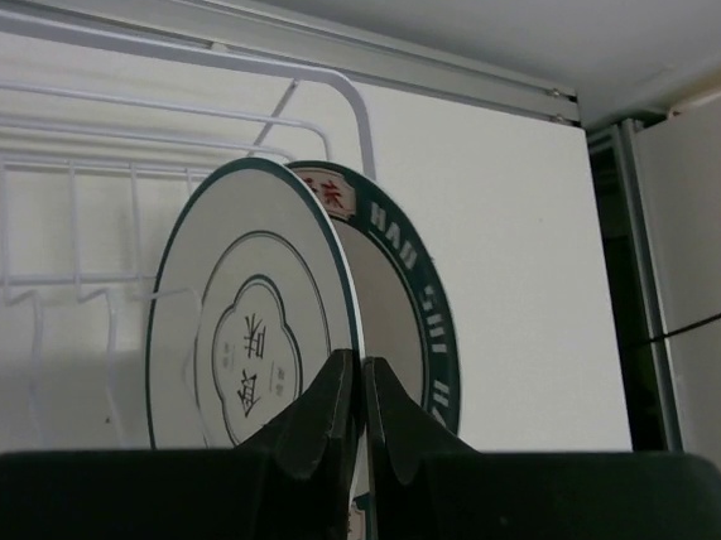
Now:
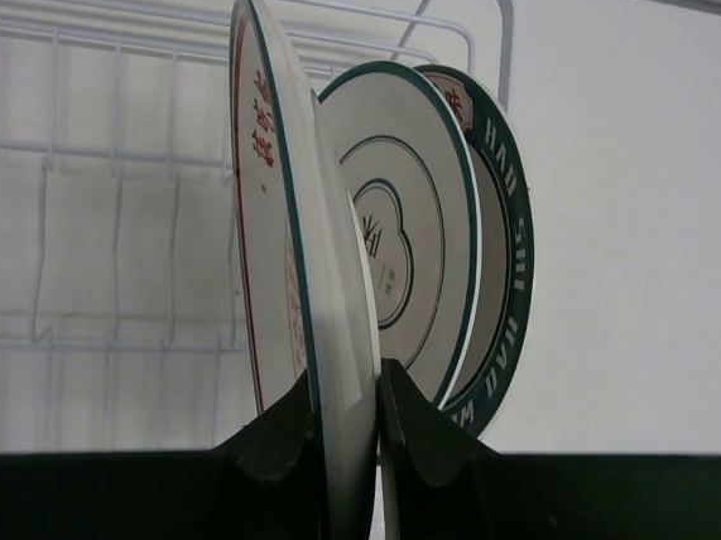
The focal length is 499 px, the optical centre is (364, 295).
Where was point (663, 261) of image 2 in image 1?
[517, 314]
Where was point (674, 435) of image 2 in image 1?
hidden
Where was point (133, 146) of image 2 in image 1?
out of view
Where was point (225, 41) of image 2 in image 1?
[71, 147]
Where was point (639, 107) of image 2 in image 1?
[471, 186]
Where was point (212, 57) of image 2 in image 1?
[57, 165]
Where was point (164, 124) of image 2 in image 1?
[2, 241]
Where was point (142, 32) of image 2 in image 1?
out of view
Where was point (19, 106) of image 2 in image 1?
out of view
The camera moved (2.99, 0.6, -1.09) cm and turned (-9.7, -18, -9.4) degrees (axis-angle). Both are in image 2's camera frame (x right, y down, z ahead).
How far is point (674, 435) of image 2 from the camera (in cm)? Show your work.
Same point in image 1: hidden, so can't triangulate
Depth by eye ~ 39.2 cm
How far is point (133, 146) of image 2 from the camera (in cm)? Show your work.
Same point in image 1: out of view, so can't triangulate
Depth by eye ~ 29.4 cm
